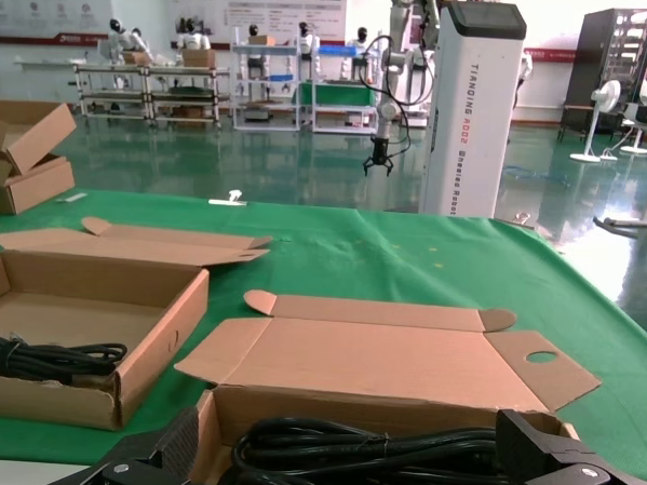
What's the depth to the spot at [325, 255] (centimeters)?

The camera is 70.6 centimeters from the spot at [325, 255].

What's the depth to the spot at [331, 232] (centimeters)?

The camera is 79.9 centimeters from the spot at [331, 232].

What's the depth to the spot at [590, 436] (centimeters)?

The camera is 37.0 centimeters from the spot at [590, 436].

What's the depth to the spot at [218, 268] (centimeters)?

The camera is 64.9 centimeters from the spot at [218, 268].

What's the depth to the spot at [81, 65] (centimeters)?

The camera is 481.7 centimeters from the spot at [81, 65].

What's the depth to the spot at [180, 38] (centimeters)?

The camera is 476.1 centimeters from the spot at [180, 38].

